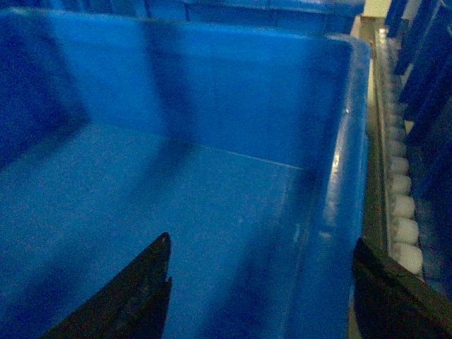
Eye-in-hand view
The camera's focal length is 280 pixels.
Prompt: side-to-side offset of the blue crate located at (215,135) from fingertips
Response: left by 3.1 cm

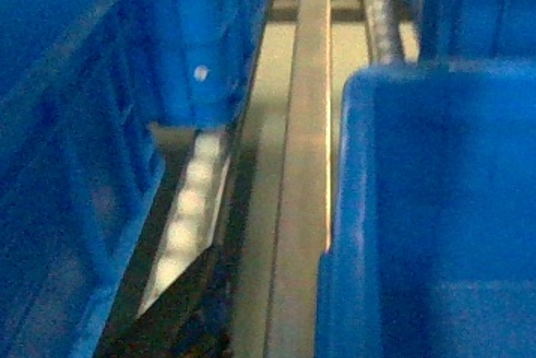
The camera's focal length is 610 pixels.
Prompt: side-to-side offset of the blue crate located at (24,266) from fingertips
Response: left by 16.1 cm

